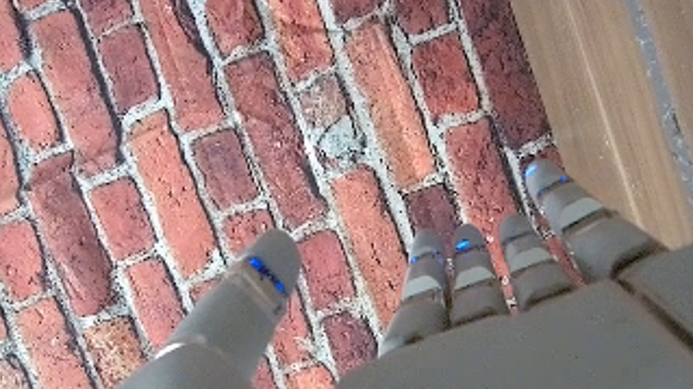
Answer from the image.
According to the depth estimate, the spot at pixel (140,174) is 609 mm from the camera.
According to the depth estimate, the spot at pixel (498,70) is 521 mm from the camera.
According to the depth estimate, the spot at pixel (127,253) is 618 mm from the camera.
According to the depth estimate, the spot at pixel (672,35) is 223 mm from the camera.
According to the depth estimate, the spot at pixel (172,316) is 617 mm from the camera.
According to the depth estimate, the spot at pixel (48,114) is 631 mm from the camera.
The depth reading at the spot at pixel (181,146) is 599 mm.
